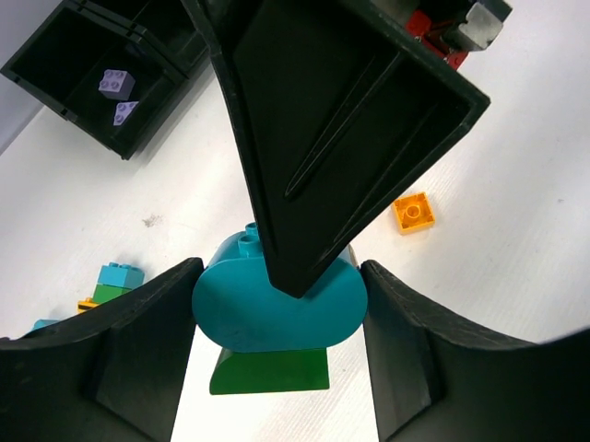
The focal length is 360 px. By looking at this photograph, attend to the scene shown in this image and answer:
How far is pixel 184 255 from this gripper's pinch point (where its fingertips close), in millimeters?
266

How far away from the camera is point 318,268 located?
112 mm

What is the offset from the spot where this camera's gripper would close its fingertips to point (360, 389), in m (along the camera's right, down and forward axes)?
(0.068, 0.130, 0.172)

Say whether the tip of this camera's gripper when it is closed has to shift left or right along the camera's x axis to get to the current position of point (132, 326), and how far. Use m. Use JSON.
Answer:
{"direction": "left", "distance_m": 0.032}

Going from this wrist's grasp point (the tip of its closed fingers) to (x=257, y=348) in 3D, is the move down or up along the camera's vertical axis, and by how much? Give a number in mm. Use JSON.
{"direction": "down", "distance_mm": 28}

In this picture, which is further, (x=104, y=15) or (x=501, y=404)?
(x=104, y=15)

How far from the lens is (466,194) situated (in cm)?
35.2

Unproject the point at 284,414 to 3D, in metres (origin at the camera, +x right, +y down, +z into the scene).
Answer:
(-0.006, 0.172, 0.327)

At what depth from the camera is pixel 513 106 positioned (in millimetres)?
367

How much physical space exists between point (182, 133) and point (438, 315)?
0.410 meters

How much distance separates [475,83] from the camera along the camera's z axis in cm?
38.2

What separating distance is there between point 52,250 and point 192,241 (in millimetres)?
181

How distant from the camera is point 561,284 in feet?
1.029

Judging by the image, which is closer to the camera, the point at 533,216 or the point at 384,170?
the point at 384,170

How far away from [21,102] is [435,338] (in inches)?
24.14

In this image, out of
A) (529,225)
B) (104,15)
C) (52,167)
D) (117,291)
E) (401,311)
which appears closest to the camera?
(401,311)

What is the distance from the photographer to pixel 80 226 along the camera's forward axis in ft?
1.404

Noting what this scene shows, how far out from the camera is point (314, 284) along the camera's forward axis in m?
0.122

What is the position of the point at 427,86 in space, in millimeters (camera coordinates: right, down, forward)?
(33, -34, 88)

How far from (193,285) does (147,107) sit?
1.129 feet

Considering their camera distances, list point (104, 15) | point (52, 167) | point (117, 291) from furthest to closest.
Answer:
point (52, 167) → point (104, 15) → point (117, 291)

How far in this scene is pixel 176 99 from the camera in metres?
0.445

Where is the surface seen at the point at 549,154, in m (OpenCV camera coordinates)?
(0.252, -0.070, 0.346)

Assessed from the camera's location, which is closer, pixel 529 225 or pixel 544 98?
pixel 529 225

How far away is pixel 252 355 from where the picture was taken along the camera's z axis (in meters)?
0.138

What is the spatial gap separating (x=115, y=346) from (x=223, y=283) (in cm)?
4.9

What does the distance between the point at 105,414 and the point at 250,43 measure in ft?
0.287
